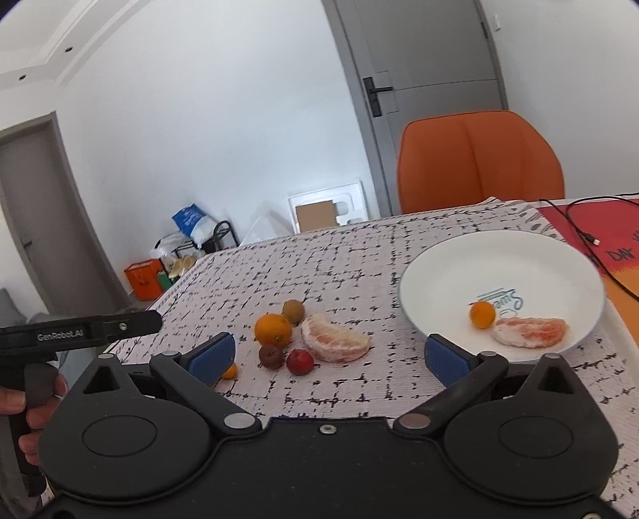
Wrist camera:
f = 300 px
**Width of the small fruit seen at (300, 363) please. In inches, please. Format: JSON**
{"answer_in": 1.0}

**Work out how far the small fruit seen at (300, 363) is from the white plate seen at (529, 274). In inches, please. Format: JSON**
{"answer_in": 10.2}

